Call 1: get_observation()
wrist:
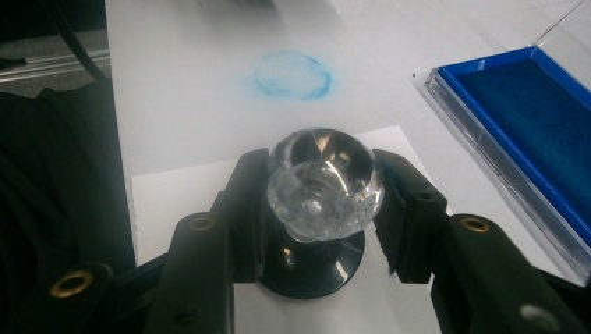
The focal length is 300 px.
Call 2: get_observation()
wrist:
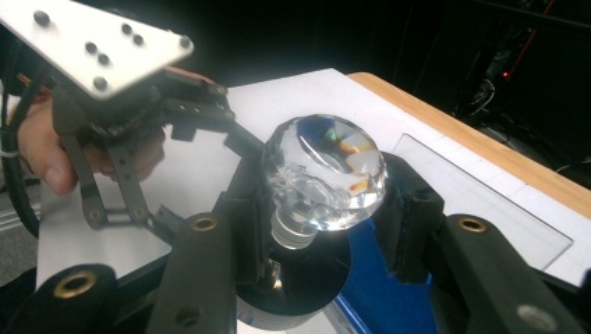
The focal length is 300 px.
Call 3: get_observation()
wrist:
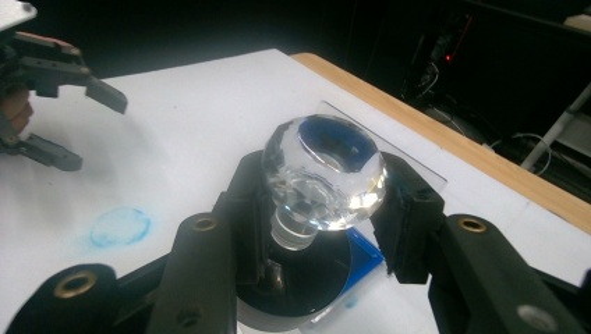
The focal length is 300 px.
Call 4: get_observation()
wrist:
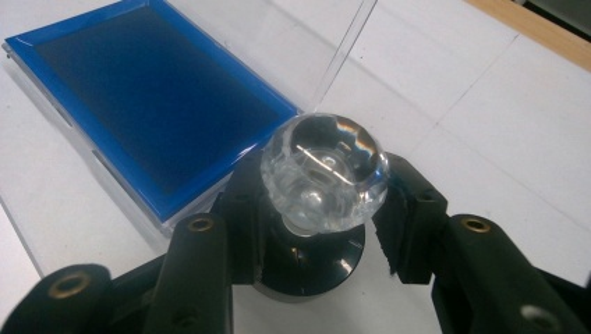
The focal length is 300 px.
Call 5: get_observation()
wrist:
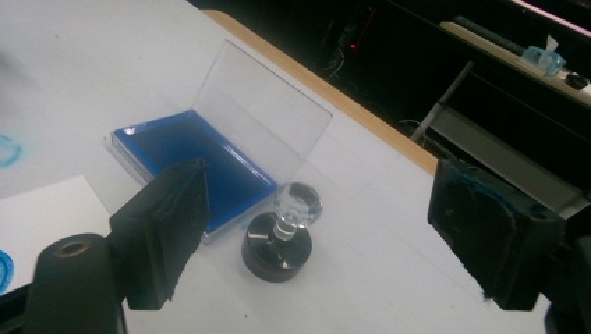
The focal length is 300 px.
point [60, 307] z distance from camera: 46 mm
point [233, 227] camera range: 254 mm
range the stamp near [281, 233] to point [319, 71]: 1876 mm
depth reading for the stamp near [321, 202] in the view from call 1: 81 mm
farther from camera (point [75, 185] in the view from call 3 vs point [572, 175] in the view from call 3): Point [572, 175] in the view from call 3
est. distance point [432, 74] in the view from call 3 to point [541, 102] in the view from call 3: 576 mm
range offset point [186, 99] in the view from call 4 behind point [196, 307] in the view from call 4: 103 mm
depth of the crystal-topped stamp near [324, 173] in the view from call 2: 79 mm
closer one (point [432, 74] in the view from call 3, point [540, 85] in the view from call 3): Point [540, 85] in the view from call 3
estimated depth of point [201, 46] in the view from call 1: 202 mm
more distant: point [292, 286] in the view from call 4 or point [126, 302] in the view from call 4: Point [292, 286] in the view from call 4
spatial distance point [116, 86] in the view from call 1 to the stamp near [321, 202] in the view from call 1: 158 mm
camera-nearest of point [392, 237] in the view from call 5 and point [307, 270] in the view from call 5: Point [307, 270] in the view from call 5
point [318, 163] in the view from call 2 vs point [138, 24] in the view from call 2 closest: Point [318, 163] in the view from call 2
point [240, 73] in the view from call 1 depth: 192 mm
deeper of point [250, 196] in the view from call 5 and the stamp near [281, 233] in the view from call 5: Point [250, 196] in the view from call 5
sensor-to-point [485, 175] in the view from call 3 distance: 387 mm
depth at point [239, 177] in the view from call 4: 88 mm
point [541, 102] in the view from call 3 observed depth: 1431 mm
